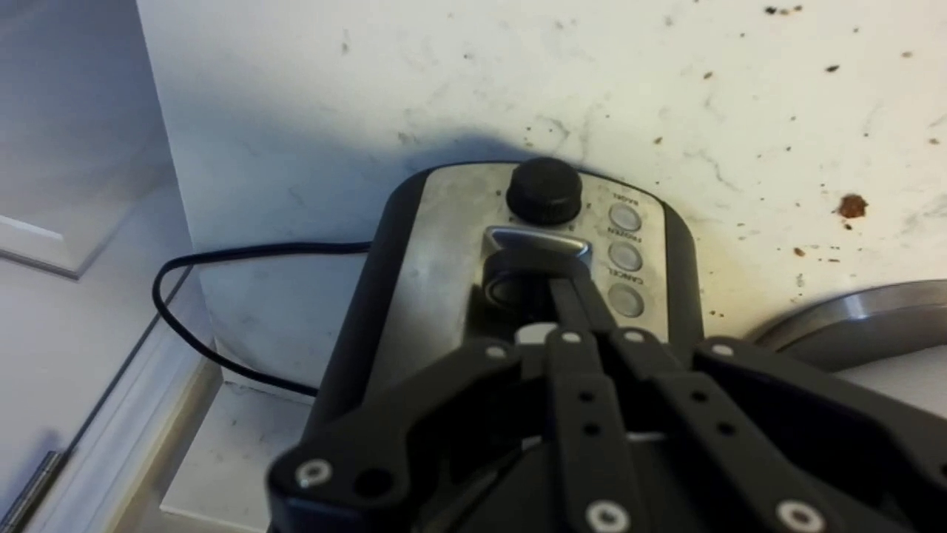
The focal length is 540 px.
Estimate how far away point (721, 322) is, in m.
0.309
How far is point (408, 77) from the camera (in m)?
0.226
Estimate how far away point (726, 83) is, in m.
0.206
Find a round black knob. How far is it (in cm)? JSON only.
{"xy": [544, 193], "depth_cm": 20.1}
